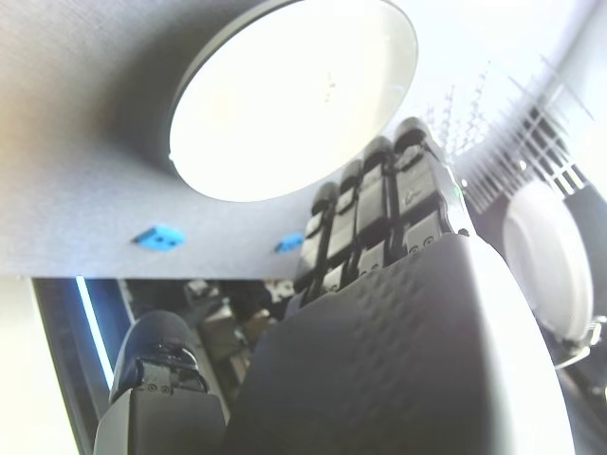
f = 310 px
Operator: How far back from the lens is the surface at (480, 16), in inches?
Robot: 10.0 in.
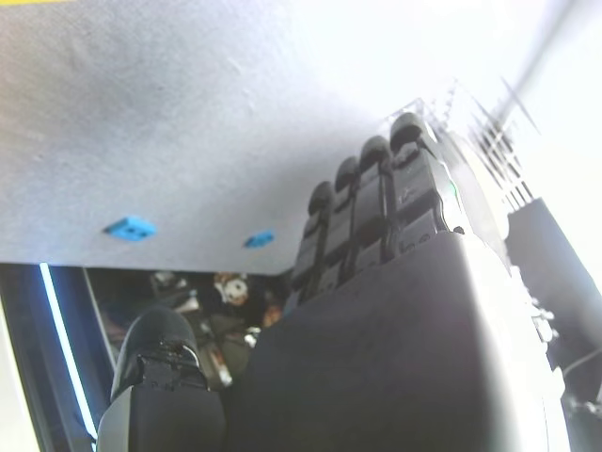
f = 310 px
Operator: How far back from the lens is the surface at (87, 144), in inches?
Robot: 8.0 in.
